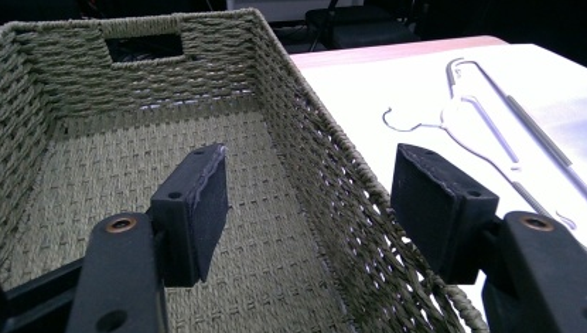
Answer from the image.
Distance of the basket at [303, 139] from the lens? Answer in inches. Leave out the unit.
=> 10.5
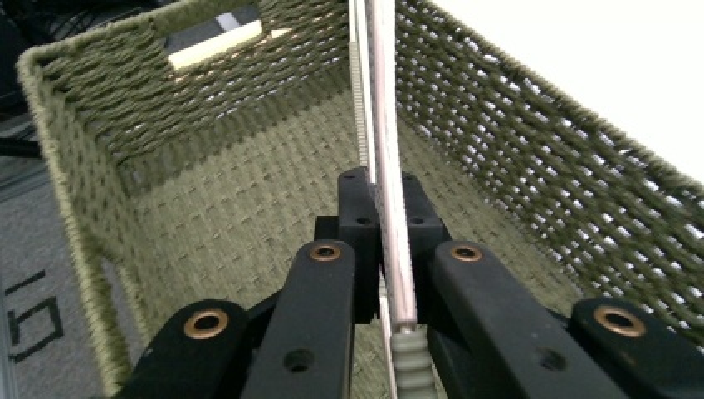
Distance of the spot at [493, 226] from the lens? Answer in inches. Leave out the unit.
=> 11.1
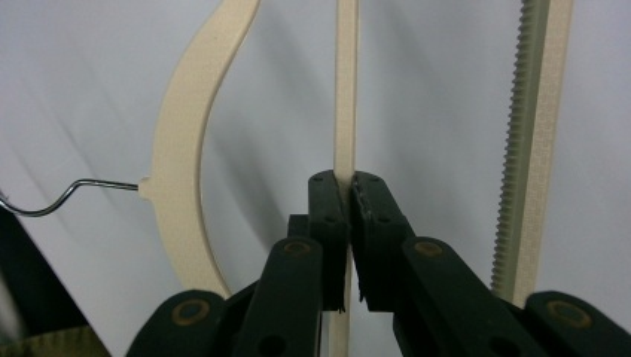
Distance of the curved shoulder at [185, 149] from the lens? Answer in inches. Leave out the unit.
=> 3.5
